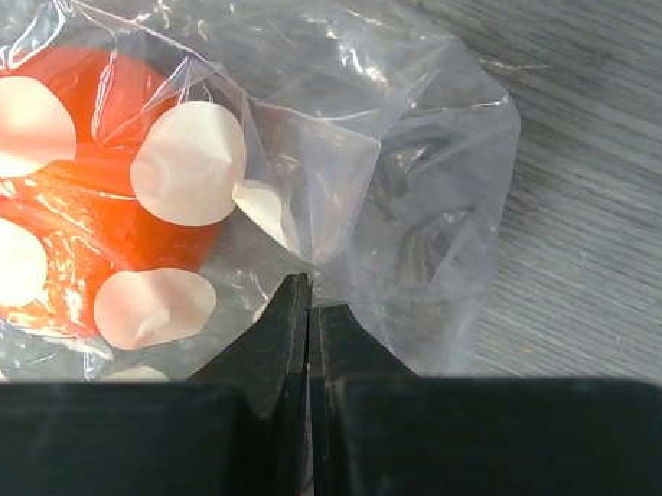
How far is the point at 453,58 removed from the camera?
0.148m

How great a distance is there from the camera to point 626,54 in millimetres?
141

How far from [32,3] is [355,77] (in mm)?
100

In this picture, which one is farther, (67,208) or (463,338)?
(463,338)

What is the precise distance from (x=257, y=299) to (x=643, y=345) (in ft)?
0.378

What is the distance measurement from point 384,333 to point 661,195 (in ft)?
0.282

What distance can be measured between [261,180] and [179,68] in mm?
46

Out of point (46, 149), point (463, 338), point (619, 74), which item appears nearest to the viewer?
point (46, 149)

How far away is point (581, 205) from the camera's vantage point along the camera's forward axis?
15.8 centimetres

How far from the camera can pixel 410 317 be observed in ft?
0.573

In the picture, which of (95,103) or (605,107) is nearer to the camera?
(95,103)

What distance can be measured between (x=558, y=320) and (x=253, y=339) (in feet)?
0.363

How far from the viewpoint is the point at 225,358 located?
9.1cm

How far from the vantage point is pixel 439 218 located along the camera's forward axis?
16.2cm

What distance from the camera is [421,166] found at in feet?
0.509

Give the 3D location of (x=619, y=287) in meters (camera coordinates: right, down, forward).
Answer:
(0.083, 0.011, 0.165)

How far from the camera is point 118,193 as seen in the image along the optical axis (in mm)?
122

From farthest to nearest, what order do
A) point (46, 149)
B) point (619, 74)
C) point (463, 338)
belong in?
point (463, 338) → point (619, 74) → point (46, 149)

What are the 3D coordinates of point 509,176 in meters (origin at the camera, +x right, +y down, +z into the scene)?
(0.050, -0.020, 0.159)

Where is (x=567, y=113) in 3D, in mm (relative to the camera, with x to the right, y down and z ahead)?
(63, -36, 149)

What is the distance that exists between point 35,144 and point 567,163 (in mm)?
133

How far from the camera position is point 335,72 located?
5.92 inches
